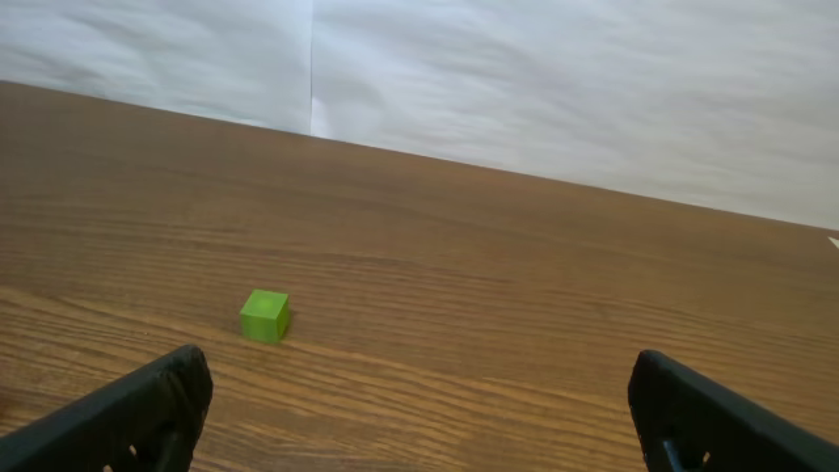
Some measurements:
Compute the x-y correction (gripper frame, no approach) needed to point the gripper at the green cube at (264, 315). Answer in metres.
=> Move 0.112 metres to the left and 0.117 metres down.
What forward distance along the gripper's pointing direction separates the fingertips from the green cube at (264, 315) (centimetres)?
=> About 16.7 centimetres, forward only.
